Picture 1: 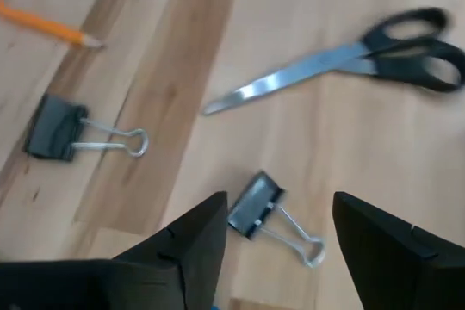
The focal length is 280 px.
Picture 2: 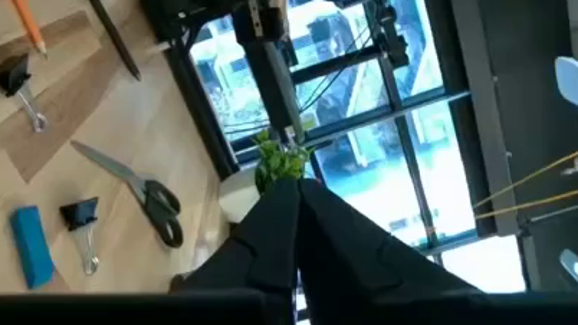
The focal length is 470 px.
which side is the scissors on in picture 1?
Right
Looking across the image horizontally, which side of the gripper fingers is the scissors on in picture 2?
Left
